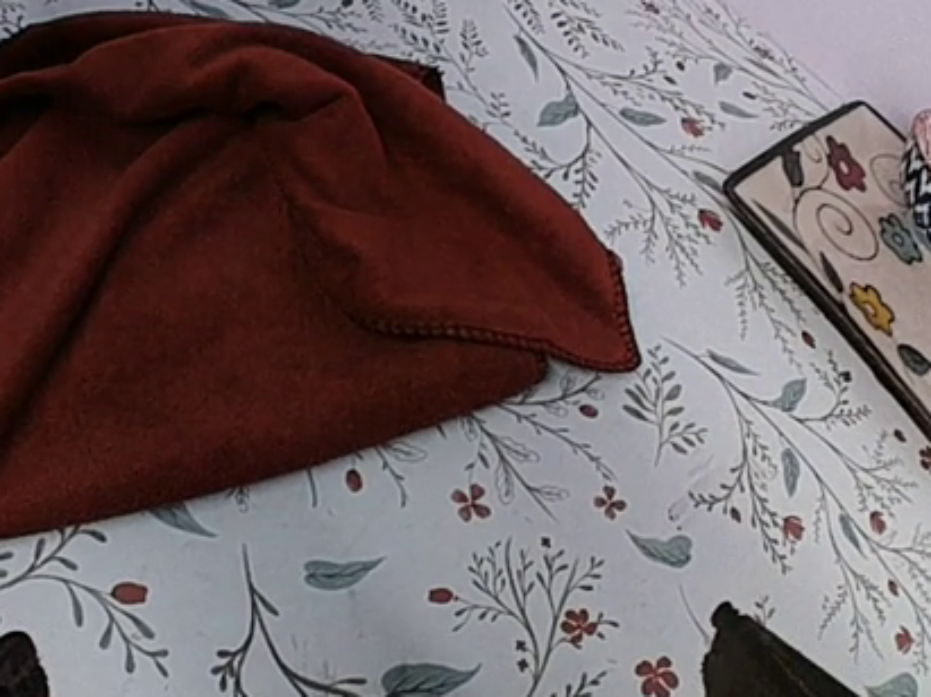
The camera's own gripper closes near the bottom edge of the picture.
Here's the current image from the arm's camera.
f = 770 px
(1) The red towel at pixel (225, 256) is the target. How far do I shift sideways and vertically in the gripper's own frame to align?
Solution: The in-plane displacement from the gripper axis to the red towel at pixel (225, 256) amounts to 5.5 centimeters left and 2.7 centimeters down.
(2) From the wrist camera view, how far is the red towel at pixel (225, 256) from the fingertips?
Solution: The distance from the fingertips to the red towel is 21.5 centimeters.
